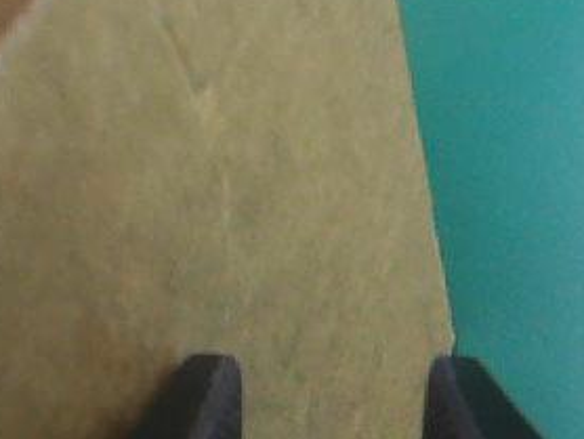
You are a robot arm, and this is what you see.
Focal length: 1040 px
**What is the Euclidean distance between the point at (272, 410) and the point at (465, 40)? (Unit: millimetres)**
154 millimetres

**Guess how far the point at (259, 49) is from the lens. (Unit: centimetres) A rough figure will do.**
12 centimetres

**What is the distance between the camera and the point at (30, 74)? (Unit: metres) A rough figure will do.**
0.08 metres

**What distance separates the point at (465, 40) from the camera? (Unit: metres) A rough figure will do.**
0.28 metres

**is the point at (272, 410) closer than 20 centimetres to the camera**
yes

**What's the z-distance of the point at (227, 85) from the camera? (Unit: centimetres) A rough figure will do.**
11 centimetres

